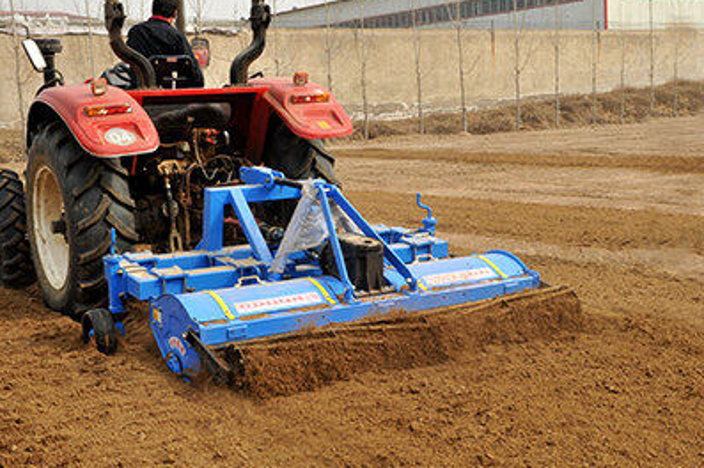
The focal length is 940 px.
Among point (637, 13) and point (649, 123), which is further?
point (637, 13)

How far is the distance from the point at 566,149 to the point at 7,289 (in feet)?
43.6

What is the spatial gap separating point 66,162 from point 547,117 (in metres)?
24.2

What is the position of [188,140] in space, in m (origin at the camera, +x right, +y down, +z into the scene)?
(-0.95, -0.55, 5.59)

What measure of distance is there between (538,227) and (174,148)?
4213 mm

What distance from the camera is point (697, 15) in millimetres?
40136

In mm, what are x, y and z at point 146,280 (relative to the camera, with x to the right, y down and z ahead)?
(-935, 215, 4338)

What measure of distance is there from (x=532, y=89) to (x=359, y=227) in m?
26.3

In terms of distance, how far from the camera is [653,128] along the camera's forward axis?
2385 centimetres

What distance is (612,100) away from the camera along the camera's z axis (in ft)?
99.7

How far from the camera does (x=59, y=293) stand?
5.46 metres

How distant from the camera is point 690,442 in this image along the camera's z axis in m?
3.31

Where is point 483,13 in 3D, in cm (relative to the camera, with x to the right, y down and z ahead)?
(609, -1023, 4336)

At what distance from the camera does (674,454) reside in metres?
3.20

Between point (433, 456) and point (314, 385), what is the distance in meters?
0.86

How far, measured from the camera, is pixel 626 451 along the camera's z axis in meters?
3.25

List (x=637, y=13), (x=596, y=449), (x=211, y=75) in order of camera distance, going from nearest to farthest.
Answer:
(x=596, y=449)
(x=211, y=75)
(x=637, y=13)

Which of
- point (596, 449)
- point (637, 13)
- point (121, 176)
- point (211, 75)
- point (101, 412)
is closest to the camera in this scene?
point (596, 449)

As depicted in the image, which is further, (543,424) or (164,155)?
(164,155)

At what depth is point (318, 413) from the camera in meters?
3.72

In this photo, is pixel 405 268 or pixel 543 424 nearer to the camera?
pixel 543 424

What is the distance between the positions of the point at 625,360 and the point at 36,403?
263 centimetres

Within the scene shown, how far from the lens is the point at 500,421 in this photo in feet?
11.7
